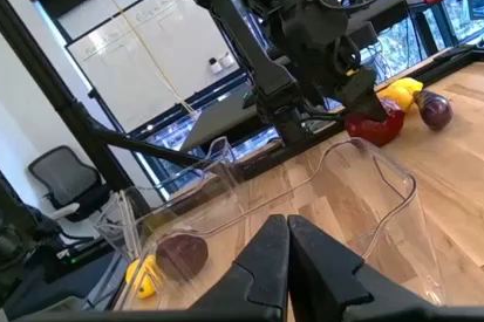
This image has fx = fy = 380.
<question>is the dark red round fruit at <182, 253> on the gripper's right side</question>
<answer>no</answer>
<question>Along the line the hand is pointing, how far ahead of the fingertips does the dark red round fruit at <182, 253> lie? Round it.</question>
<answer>about 36 centimeters</answer>
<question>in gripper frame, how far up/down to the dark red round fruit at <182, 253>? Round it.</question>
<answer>down: 24 centimeters</answer>
